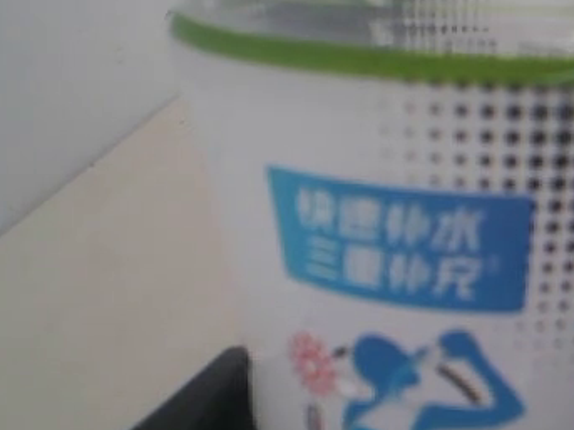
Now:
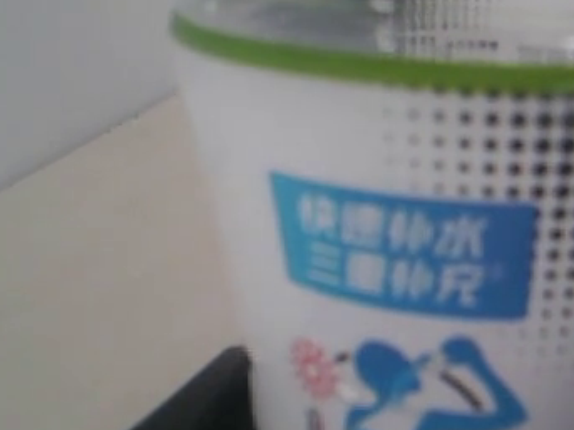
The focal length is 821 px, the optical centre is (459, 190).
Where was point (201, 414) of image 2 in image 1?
on the gripper
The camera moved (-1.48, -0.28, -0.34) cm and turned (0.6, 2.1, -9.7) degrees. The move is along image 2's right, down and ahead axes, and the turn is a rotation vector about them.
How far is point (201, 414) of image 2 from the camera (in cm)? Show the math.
Same point in image 1: it moves with the camera, so can't triangulate
Depth by eye ≈ 9.5 cm
